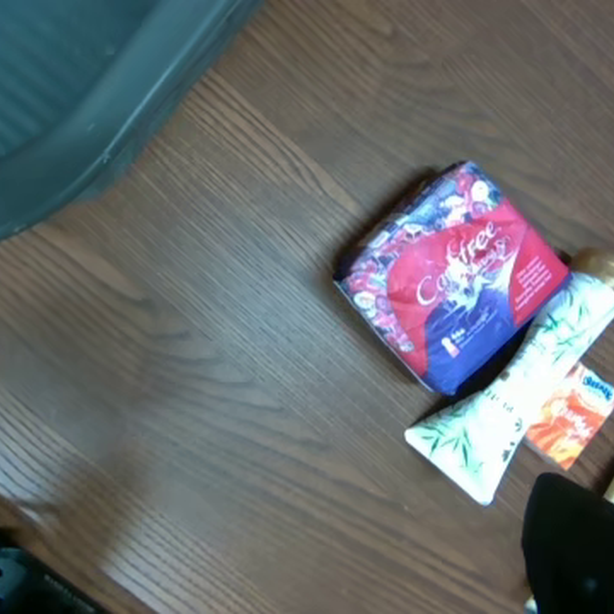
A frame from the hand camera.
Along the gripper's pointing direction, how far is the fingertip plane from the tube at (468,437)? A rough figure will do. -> roughly 0.25 meters
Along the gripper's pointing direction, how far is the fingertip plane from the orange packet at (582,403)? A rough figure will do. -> roughly 0.28 meters
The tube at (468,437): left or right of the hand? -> right
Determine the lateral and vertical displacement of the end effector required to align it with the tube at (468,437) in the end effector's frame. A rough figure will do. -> right: 0.18 meters and down: 0.19 meters
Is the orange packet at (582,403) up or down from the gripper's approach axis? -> down
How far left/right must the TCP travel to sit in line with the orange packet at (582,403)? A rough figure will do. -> right: 0.28 meters
